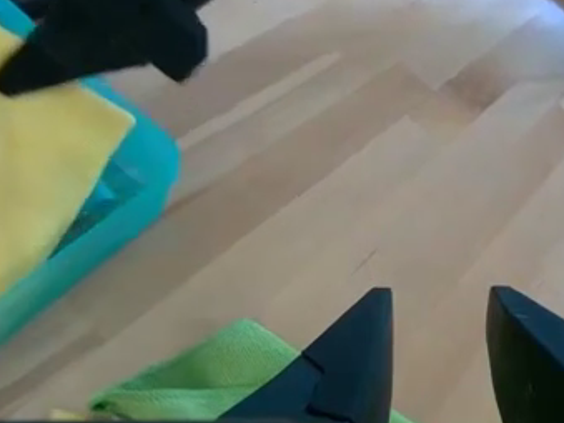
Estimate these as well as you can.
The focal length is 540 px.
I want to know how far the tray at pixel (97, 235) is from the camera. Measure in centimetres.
I'd say 34.3 centimetres.
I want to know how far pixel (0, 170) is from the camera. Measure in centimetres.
I'd say 33.1 centimetres.
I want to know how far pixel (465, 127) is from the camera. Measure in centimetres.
I'd say 51.0 centimetres.
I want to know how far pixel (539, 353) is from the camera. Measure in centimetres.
I'd say 7.3 centimetres.
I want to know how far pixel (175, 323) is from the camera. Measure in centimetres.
I'd say 37.3 centimetres.
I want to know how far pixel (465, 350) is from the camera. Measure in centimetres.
I'd say 40.5 centimetres.
